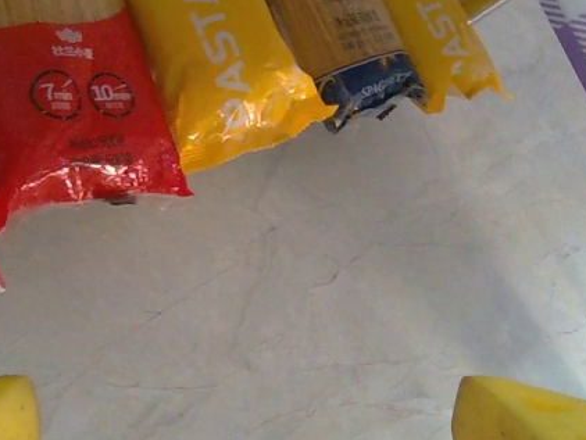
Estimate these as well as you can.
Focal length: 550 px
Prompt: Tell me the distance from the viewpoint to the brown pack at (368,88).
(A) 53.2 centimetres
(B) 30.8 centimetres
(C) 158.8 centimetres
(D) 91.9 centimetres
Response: B

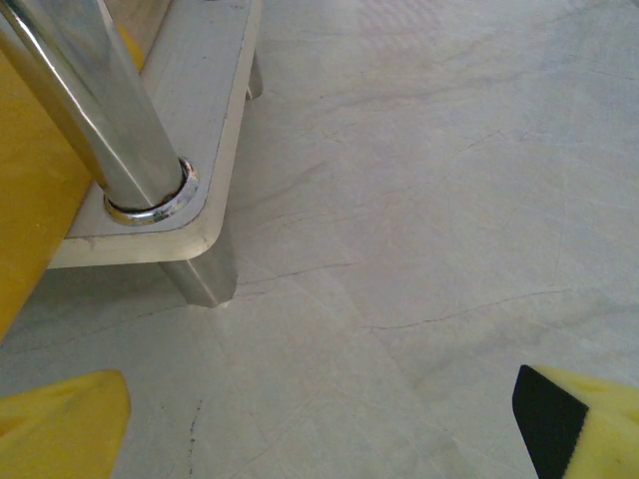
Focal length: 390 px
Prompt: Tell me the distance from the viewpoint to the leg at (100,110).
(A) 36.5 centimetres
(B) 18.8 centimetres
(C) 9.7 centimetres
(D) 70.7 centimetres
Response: C

